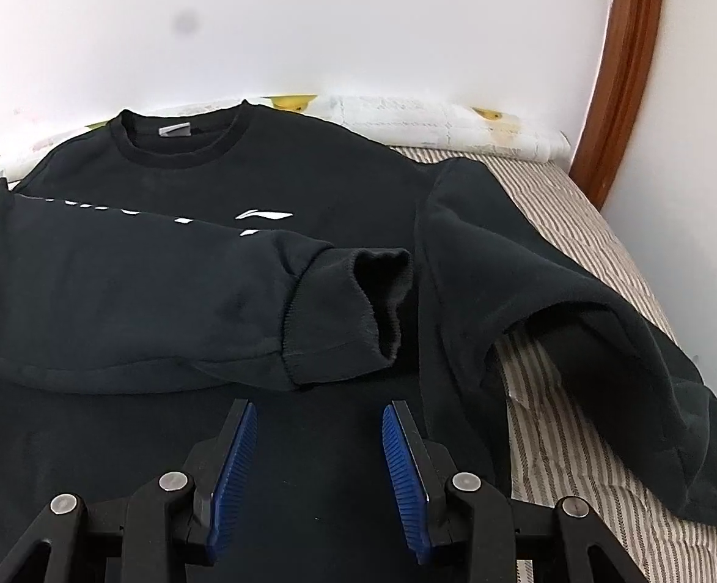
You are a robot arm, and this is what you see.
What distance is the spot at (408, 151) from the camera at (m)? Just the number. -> 0.419
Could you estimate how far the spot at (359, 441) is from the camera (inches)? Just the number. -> 6.9
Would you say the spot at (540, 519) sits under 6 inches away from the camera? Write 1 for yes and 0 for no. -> 1
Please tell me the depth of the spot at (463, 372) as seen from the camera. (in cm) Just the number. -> 19.3
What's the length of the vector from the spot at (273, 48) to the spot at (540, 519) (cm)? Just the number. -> 48.1
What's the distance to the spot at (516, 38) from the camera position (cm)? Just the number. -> 38.1
